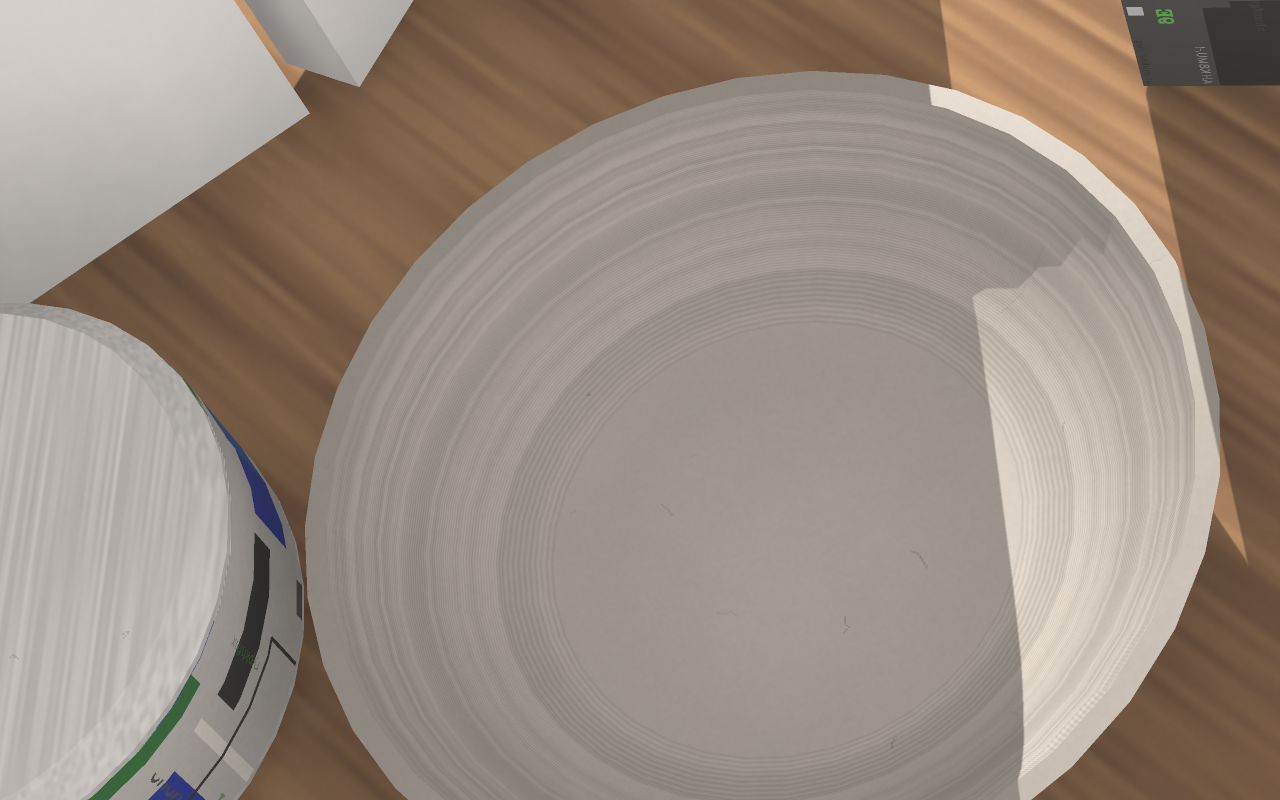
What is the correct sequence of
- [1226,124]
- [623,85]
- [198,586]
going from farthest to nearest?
[623,85] → [1226,124] → [198,586]

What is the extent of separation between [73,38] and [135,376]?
0.179 ft

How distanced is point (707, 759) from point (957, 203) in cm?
8.2

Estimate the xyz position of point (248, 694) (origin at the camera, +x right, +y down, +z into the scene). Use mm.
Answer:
(-52, 39, 420)

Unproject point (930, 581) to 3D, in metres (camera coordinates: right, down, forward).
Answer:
(0.038, 0.024, 0.412)

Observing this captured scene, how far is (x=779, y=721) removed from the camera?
40.9 cm

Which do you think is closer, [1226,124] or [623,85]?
[1226,124]

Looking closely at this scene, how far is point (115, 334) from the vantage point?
433 millimetres

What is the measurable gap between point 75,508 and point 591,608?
0.228ft

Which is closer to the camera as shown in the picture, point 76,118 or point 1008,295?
point 1008,295

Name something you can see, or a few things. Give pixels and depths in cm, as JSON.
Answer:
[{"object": "bowl", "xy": [767, 461], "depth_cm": 42.8}]

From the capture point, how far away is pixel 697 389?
436 millimetres

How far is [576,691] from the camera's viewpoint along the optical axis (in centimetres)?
41.9

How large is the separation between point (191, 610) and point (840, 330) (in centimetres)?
9.6

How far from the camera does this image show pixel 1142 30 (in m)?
0.431

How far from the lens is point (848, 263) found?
436 mm

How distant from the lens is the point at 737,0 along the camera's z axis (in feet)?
1.547

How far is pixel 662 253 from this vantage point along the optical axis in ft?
1.448
